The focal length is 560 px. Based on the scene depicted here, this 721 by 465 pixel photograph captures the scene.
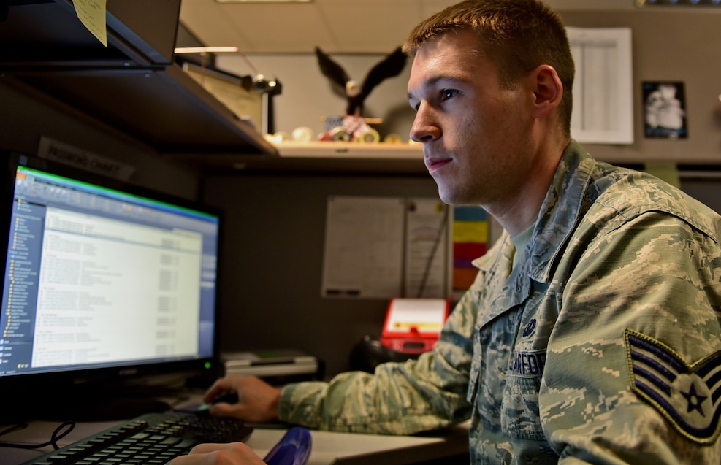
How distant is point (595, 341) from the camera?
53 cm

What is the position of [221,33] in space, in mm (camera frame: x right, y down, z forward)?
(-782, -1119, 3154)

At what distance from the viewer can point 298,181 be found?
148 centimetres

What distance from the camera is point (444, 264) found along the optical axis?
4.70 feet

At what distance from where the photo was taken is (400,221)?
4.76 feet

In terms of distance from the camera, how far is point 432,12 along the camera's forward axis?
279cm

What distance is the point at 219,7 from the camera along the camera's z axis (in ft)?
9.47

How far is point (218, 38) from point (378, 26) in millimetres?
936

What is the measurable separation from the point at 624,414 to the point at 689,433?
0.06m

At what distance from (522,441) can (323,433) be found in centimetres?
39

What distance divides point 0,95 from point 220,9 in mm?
2235

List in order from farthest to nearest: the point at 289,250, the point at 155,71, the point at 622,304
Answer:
the point at 289,250 → the point at 155,71 → the point at 622,304

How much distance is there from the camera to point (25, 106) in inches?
36.6

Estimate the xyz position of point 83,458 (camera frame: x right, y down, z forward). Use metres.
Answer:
(-0.31, 0.25, 0.62)

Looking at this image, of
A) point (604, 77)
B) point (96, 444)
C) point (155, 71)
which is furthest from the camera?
point (604, 77)

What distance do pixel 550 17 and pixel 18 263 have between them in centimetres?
87

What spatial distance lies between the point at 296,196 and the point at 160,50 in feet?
2.45

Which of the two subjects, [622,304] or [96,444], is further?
[96,444]

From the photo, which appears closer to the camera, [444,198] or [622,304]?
[622,304]

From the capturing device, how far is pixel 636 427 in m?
0.47

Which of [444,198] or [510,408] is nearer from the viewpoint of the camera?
[510,408]

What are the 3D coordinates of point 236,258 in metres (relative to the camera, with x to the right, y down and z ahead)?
(-0.33, 0.07, 1.49)

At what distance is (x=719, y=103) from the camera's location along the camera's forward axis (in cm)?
123
